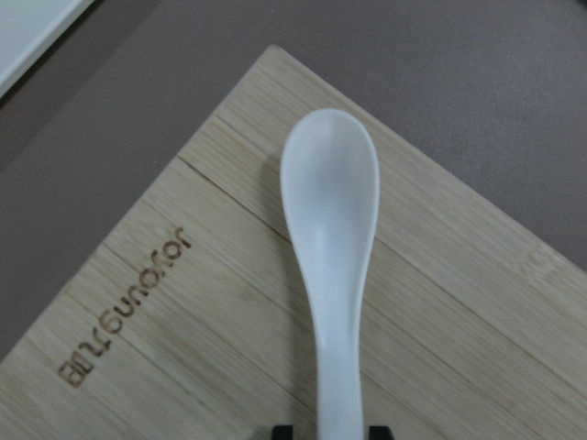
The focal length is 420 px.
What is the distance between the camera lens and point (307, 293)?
0.510ft

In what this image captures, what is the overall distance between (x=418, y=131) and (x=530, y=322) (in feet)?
0.303

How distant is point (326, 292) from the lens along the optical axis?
0.507 feet

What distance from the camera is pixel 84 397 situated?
15.7 cm

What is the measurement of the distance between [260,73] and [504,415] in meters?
0.167

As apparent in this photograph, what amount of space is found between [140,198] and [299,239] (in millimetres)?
65

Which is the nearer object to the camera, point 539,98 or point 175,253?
point 175,253

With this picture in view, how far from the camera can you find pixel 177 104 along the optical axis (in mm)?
190

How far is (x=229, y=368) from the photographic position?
0.528 feet

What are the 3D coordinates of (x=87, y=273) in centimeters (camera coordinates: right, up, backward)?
(-7.9, -2.1, -16.3)

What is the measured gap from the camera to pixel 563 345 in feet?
0.549

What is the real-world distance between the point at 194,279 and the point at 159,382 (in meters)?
0.040

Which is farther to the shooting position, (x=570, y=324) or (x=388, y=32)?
(x=388, y=32)

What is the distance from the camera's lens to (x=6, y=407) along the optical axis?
155 millimetres

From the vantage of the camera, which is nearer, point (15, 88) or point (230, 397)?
point (230, 397)

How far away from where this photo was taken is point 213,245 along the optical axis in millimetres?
166

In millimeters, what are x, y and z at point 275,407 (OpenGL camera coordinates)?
(-7, -71, -160)

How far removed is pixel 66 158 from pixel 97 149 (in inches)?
0.54

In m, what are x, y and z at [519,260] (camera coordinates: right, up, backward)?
(0.091, -0.017, -0.172)

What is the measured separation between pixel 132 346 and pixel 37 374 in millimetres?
36

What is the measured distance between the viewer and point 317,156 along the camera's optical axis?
0.165 meters
